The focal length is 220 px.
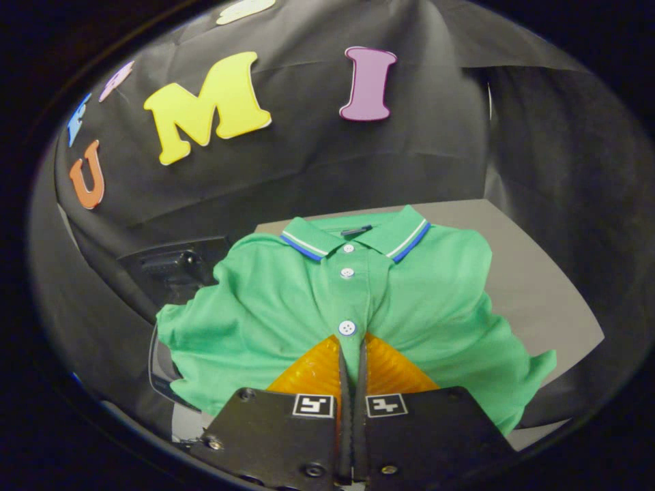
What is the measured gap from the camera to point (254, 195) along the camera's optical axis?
57.0 centimetres

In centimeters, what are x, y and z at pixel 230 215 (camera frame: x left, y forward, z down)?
(28.7, 59.8, -10.1)

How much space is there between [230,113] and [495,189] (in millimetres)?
774

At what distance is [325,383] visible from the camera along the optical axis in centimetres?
8.6

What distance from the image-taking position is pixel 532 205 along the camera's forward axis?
38.8 cm

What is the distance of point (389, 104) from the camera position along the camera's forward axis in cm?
40.6

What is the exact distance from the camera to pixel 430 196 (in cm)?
58.4

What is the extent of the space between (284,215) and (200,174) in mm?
289

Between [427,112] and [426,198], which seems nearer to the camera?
[427,112]

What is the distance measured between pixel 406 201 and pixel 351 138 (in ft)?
0.863

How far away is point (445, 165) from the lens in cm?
51.5

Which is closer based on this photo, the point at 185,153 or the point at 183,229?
the point at 185,153

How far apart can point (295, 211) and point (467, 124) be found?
1.880 feet

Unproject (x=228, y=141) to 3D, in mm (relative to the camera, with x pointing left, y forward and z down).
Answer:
(258, 448, -294)

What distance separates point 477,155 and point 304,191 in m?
0.521

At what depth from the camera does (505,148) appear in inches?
15.83

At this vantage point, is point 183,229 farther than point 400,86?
Yes

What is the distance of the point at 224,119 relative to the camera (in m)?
0.393

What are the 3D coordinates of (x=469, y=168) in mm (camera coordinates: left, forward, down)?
(-409, 512, -267)

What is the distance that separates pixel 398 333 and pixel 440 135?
0.573 metres

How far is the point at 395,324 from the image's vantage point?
0.144m
